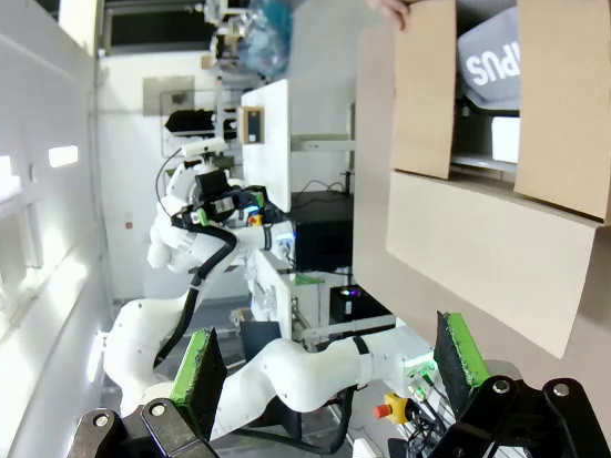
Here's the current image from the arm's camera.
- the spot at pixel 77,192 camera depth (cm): 420
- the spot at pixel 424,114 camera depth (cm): 50
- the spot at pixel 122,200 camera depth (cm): 528
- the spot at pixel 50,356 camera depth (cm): 291
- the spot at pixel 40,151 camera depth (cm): 308
